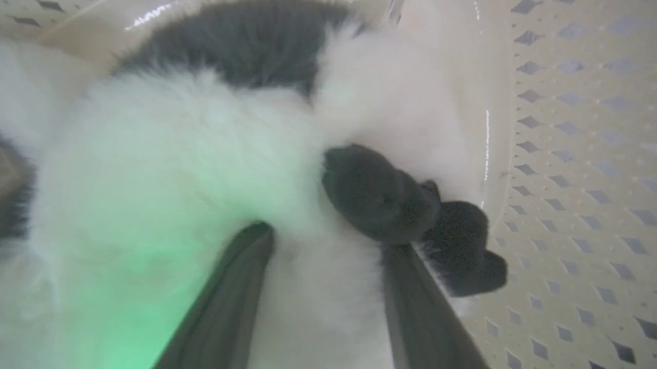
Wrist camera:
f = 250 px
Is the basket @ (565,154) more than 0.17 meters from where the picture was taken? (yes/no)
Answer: no
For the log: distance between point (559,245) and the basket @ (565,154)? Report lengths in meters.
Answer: Around 0.041 meters.
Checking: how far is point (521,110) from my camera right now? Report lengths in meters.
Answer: It's 0.113 meters away.
